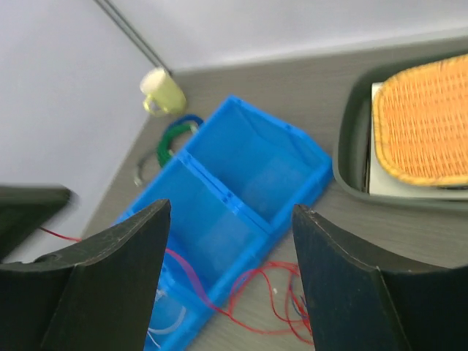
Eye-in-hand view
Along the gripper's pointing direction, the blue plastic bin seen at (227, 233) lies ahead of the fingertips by 18 centimetres.
